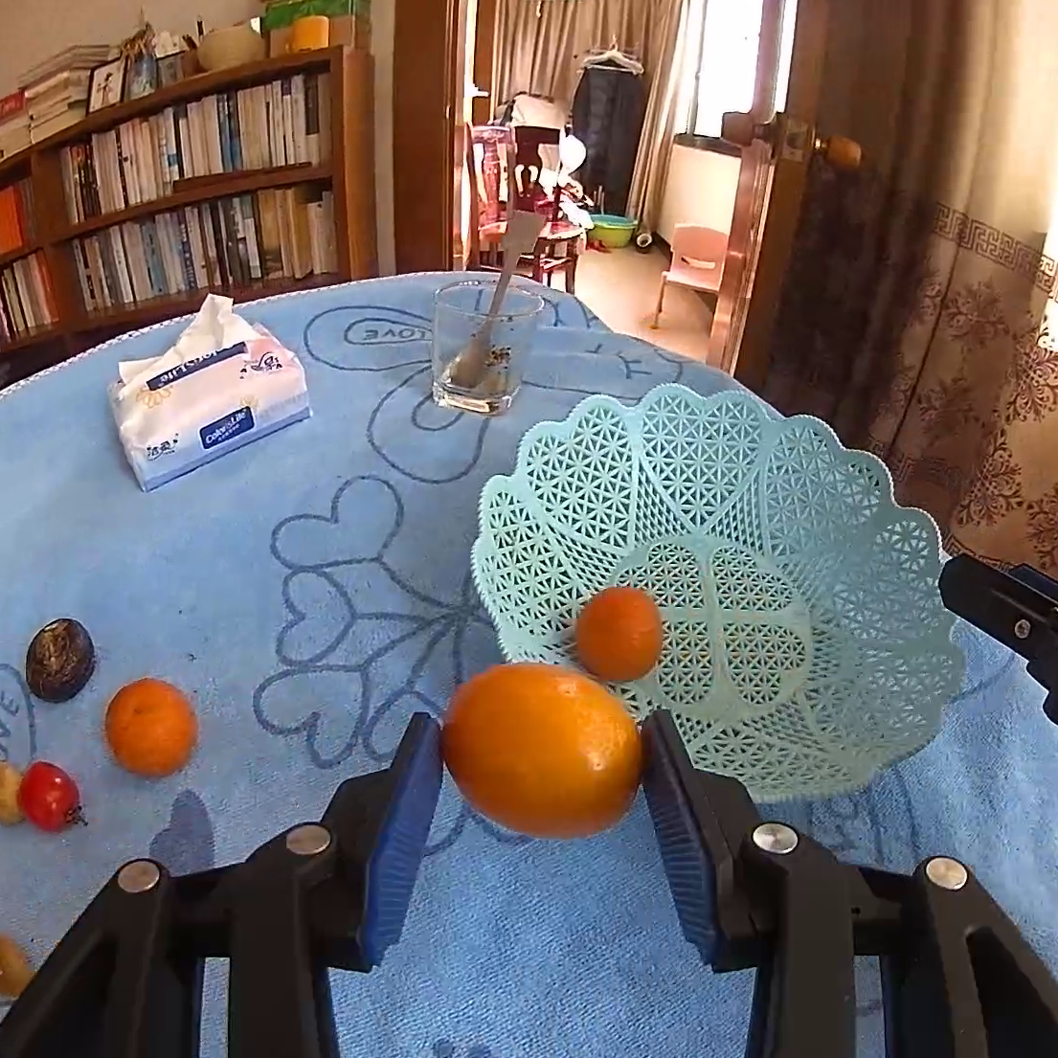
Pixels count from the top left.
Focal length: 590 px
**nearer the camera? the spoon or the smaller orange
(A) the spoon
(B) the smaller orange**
B

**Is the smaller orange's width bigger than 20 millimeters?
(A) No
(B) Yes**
B

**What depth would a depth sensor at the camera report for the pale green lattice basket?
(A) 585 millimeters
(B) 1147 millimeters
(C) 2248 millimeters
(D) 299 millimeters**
D

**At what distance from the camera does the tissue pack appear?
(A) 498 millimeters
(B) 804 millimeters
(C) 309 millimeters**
C

